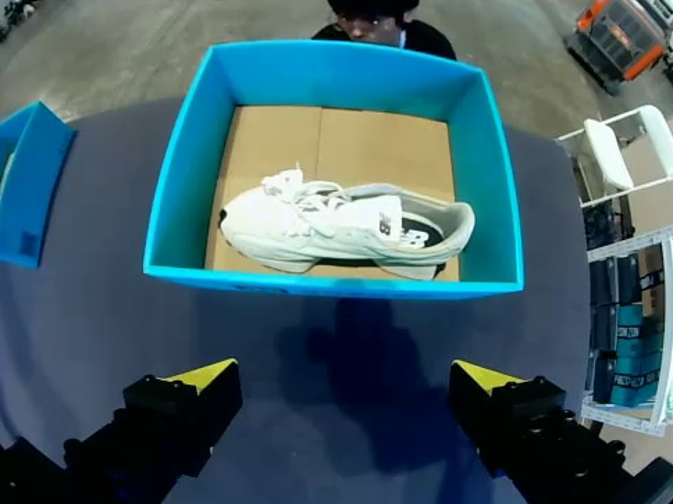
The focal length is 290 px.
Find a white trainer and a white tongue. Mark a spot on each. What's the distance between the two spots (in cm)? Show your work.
White trainer: pixel (291, 224), depth: about 29.9 cm
White tongue: pixel (377, 213), depth: about 29.2 cm
Difference in the image plane: about 8.9 cm
Depth difference = 29.9 - 29.2 = 0.7 cm
Total distance = sqrt(difference in the image plane^2 + depth difference^2) = sqrt(8.9^2 + 0.7^2) = 8.9 cm
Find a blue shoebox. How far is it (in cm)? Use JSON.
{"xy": [324, 74], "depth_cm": 34.7}
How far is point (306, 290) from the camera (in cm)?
28.9
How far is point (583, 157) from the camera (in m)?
1.473
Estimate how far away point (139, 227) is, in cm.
36.8
